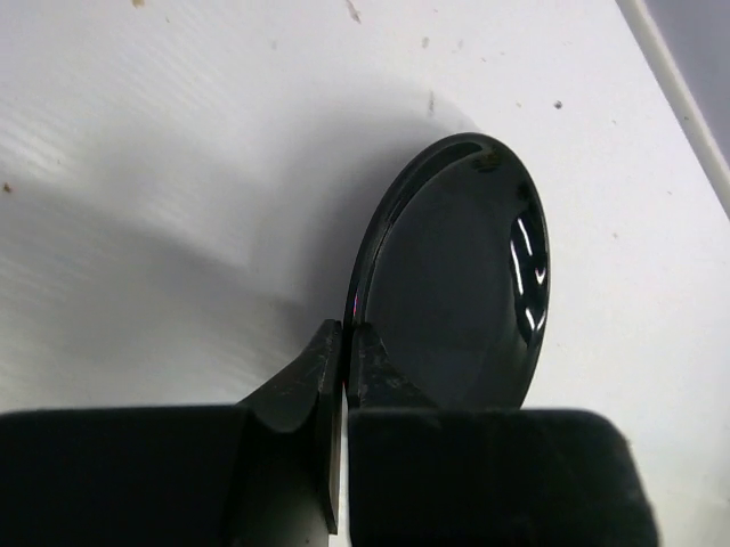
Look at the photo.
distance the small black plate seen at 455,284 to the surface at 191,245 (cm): 10.8
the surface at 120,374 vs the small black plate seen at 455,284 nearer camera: surface at 120,374
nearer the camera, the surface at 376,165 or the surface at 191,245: surface at 191,245
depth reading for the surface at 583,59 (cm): 24.3
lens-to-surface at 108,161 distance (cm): 13.3
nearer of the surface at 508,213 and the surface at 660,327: surface at 508,213
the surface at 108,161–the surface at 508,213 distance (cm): 16.3
